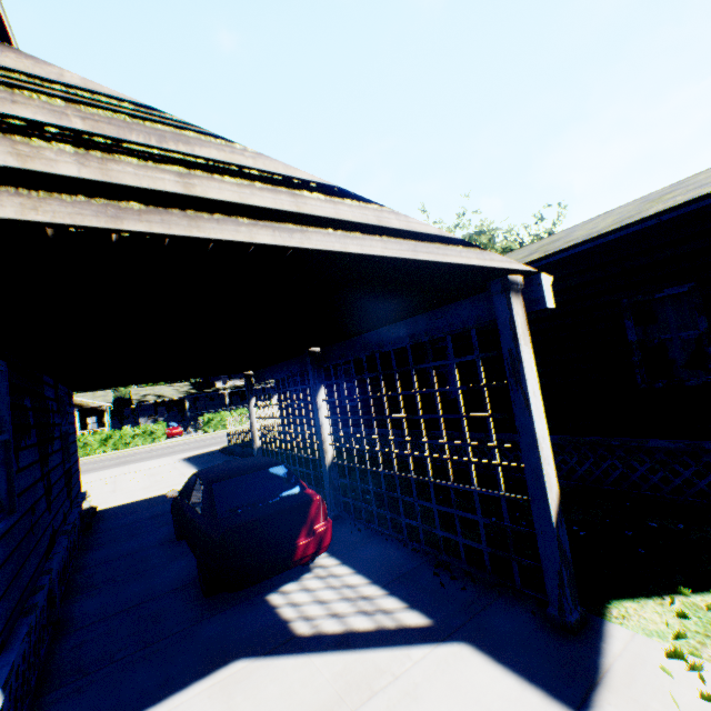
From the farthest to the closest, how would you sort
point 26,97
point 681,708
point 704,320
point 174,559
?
point 174,559 → point 704,320 → point 681,708 → point 26,97

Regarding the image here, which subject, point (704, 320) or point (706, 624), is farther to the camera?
point (704, 320)

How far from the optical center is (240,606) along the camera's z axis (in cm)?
492

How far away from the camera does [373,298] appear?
3932 millimetres

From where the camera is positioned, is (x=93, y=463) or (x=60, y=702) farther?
(x=93, y=463)

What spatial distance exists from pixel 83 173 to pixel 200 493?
5.53 m

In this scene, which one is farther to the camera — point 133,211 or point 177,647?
point 177,647

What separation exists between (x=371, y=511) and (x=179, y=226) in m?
7.09

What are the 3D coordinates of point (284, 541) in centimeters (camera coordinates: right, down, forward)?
(-103, 271, 517)

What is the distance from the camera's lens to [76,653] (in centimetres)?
443

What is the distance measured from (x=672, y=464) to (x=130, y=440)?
37168mm

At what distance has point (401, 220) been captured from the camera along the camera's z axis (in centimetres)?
285

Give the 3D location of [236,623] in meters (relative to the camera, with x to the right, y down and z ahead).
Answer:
(-1.53, 3.43, 4.54)

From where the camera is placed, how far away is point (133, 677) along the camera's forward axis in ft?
12.8

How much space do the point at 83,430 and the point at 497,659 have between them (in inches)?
2006

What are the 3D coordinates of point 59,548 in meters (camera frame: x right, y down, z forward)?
(-4.30, 2.80, 5.16)

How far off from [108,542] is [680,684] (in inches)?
398

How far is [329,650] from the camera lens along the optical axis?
3840 mm

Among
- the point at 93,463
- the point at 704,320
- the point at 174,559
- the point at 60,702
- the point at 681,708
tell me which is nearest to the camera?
the point at 681,708

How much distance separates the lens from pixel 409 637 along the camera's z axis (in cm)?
386

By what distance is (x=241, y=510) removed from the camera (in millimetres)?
5297

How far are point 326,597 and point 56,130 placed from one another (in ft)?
17.9

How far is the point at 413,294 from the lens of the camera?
13.4 feet
